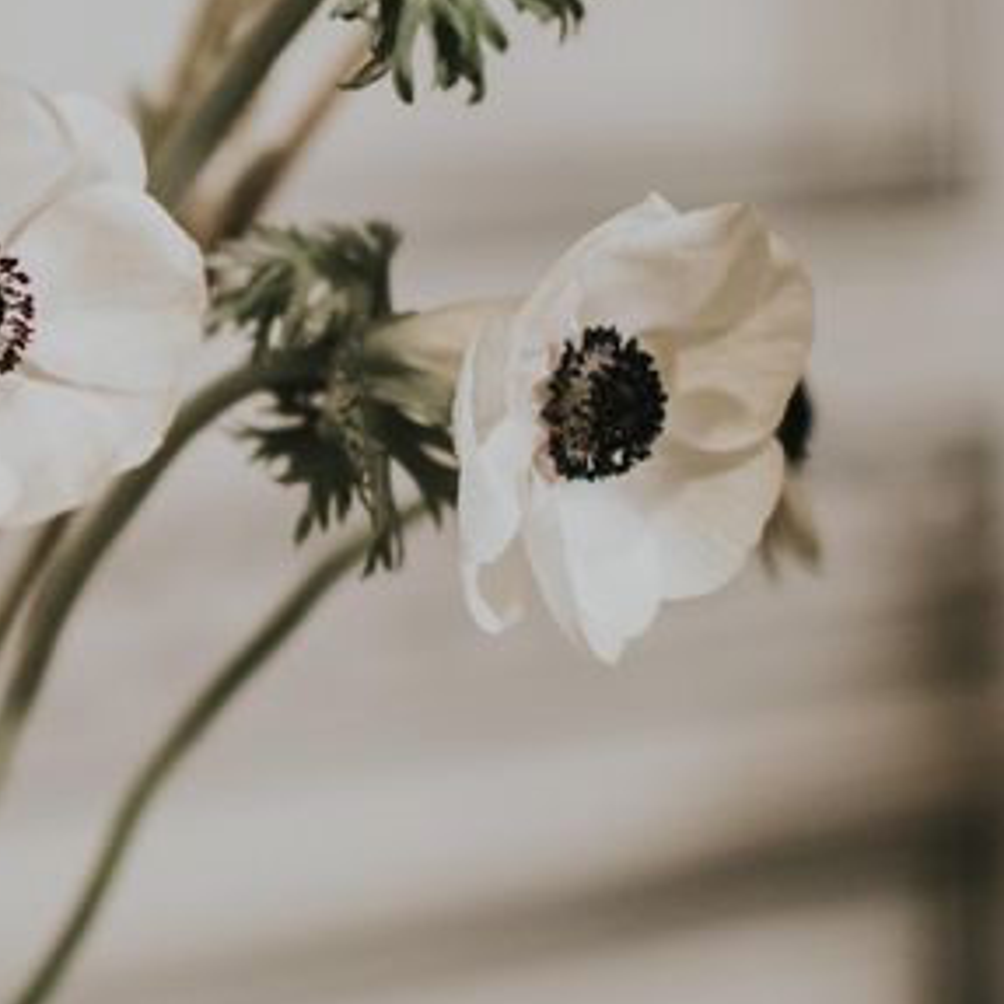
In this image, the depth of the green leaf near (334, 379) is roughly 79.3 centimeters.
Lengthwise, the green leaf near (334, 379) comes in at around 6.1 centimeters.
